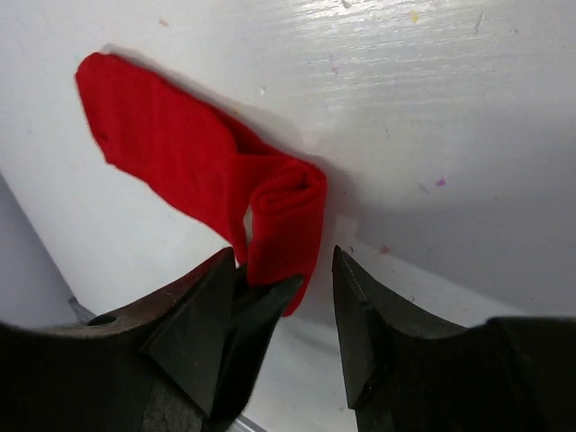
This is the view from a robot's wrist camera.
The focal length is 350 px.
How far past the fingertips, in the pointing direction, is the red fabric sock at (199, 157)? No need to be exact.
0.06 metres forward.

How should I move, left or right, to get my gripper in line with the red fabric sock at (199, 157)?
Easy: left.

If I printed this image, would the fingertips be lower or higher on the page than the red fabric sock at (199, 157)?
The fingertips are lower in the image.

